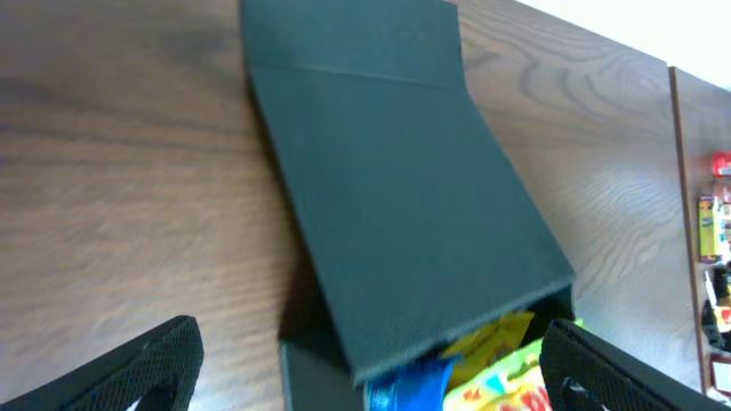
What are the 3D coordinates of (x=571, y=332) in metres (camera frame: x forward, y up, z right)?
(0.081, -0.028, 0.045)

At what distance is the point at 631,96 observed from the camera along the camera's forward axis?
59.6 centimetres

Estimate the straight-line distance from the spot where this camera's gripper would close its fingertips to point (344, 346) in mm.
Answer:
70

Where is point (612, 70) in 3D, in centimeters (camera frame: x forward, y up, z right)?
(55.4, 20.5, 36.8)

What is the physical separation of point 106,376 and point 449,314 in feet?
0.526

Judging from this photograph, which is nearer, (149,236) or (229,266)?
(149,236)

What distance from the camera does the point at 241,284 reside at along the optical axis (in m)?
0.206

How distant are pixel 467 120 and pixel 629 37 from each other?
46.6 cm

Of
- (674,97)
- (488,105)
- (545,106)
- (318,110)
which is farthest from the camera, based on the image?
(674,97)

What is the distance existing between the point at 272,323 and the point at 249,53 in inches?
6.22

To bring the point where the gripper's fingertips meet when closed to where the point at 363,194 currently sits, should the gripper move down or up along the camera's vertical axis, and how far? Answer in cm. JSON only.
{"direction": "up", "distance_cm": 4.0}

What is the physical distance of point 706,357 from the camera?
78.6 cm

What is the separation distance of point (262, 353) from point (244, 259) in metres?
0.055

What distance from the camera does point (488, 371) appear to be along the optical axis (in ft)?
0.682

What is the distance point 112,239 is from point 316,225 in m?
0.095

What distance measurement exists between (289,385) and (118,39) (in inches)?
8.03

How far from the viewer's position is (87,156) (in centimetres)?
16.7

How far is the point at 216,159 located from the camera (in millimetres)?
201

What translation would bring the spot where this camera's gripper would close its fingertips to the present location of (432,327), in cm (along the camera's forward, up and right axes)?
(9.2, -2.7, 3.3)

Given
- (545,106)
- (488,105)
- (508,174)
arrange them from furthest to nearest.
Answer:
1. (545,106)
2. (488,105)
3. (508,174)

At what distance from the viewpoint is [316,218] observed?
18.6 centimetres

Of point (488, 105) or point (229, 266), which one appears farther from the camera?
point (488, 105)

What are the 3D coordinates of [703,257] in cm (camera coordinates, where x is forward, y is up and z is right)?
(78.6, -11.0, 71.6)

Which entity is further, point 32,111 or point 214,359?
point 214,359

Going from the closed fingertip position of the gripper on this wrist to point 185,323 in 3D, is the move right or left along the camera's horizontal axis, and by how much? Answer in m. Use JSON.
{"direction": "left", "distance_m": 0.045}

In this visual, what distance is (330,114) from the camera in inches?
8.99

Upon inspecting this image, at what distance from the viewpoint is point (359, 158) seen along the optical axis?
0.729ft
